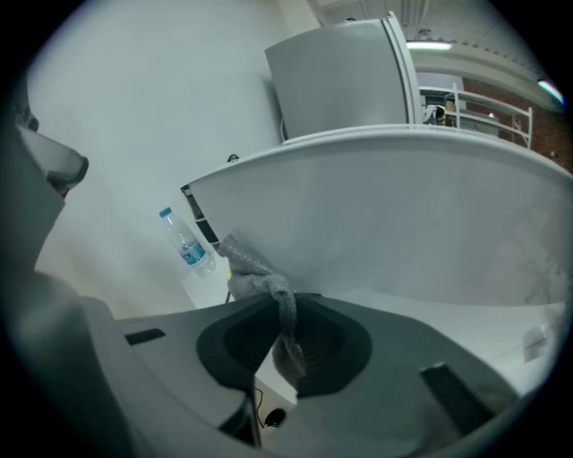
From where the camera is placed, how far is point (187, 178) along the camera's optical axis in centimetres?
36.2

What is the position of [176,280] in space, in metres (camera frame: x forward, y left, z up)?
(0.344, 0.351, -0.173)

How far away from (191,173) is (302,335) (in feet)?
1.63

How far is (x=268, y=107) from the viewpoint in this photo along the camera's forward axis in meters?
0.57

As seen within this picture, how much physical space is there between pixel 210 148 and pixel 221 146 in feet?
0.15

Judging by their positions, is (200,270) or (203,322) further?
(200,270)

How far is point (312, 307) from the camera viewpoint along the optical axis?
7.9 centimetres

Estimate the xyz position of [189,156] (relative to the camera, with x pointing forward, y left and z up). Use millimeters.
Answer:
(356, 319, 230)

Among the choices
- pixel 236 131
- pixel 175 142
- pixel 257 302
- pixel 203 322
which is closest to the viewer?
pixel 203 322

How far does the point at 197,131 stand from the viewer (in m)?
0.36

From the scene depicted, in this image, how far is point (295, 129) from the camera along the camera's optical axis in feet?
1.70

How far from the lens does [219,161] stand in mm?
441

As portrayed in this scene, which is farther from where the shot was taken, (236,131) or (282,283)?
(236,131)

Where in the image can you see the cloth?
(256, 273)

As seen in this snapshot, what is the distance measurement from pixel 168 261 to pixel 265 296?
41.7 centimetres

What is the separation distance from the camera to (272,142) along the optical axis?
644mm

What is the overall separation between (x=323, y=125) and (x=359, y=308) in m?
0.61

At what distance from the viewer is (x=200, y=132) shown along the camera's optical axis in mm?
365
